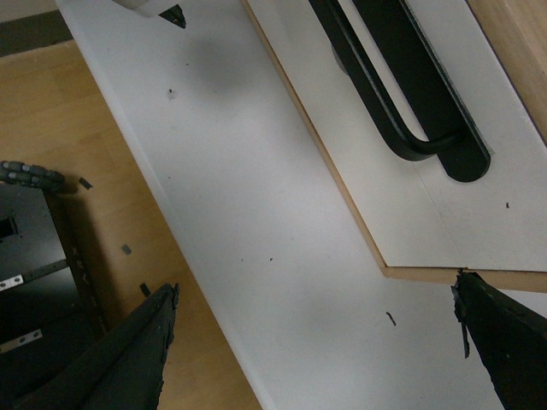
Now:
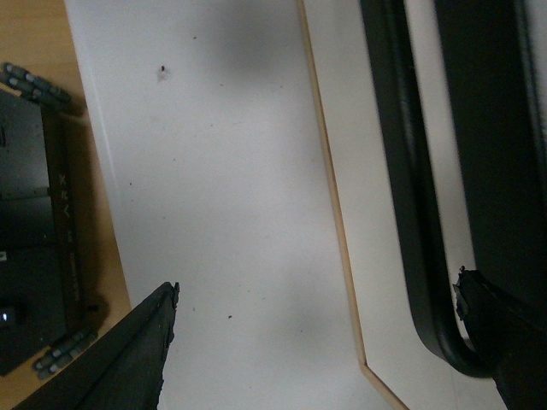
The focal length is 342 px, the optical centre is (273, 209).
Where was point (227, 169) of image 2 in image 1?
[237, 149]
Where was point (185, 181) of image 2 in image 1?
[208, 166]
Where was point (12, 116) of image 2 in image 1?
[18, 205]
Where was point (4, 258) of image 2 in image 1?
[40, 335]
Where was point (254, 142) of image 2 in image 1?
[250, 125]
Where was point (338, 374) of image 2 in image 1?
[368, 284]
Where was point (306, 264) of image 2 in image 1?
[316, 204]
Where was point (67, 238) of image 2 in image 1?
[92, 303]
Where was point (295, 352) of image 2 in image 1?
[329, 274]
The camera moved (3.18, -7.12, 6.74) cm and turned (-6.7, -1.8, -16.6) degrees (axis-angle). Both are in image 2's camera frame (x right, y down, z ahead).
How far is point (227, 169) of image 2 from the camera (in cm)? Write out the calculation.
Match in image 1: (237, 149)
Lens distortion: small
Corrected for the turn = (237, 149) rotated by (6.7, 1.8, 16.6) degrees = (272, 101)
Shift in y = 101 - 169 = -68 px
Pixels from centre = 101 - 209 = -108 px
Depth = (focal length × move down - pixels from centre × move ahead) / shift = (342 × (-7.12) - (-108) × 6.74) / (-68) = (-2435.04 - (-727.92)) / (-68) = -1707.12 / (-68) = 25.1 cm
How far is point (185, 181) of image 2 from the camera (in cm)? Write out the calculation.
Match in image 1: (208, 166)
Lens distortion: small
Corrected for the turn = (208, 166) rotated by (6.7, 1.8, 16.6) degrees = (239, 110)
Shift in y = 110 - 181 = -71 px
Pixels from centre = 110 - 209 = -99 px
Depth = (focal length × move down - pixels from centre × move ahead) / shift = (342 × (-7.12) - (-99) × 6.74) / (-71) = (-2435.04 - (-667.26)) / (-71) = -1767.78 / (-71) = 24.9 cm
